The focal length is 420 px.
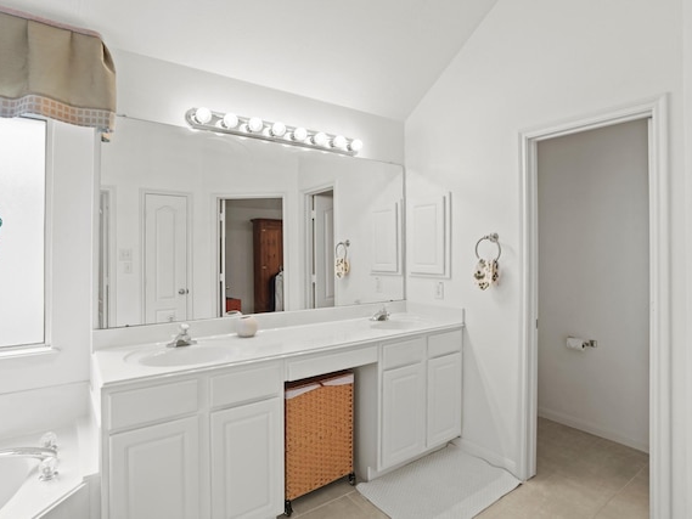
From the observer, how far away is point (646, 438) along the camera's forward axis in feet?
8.99

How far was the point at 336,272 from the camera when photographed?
2814mm

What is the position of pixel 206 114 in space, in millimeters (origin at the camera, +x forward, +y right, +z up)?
(2211, -745, 770)

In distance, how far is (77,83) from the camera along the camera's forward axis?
1804 millimetres

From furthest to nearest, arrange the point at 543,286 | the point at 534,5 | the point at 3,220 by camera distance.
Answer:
the point at 543,286, the point at 534,5, the point at 3,220

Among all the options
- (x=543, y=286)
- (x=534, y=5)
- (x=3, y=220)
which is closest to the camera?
(x=3, y=220)

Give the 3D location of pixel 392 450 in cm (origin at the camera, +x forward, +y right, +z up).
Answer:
(234, 26, -107)

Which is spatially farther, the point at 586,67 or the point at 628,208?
the point at 628,208

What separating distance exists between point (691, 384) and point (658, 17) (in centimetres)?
163

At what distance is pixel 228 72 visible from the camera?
2318mm

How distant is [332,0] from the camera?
221cm

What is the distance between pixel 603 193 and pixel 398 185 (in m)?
1.44

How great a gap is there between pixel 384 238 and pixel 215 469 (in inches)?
72.8

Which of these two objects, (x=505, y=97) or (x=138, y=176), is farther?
(x=505, y=97)

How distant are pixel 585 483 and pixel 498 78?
7.93ft

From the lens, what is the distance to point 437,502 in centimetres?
217

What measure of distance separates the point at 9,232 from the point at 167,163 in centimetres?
76

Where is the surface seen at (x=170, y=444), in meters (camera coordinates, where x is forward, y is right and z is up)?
(1.63, -0.69, -0.73)

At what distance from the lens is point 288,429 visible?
206 centimetres

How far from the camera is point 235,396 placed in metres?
1.78

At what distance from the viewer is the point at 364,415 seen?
93.5 inches

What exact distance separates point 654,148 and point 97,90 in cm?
253

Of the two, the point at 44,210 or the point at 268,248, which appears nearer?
the point at 44,210
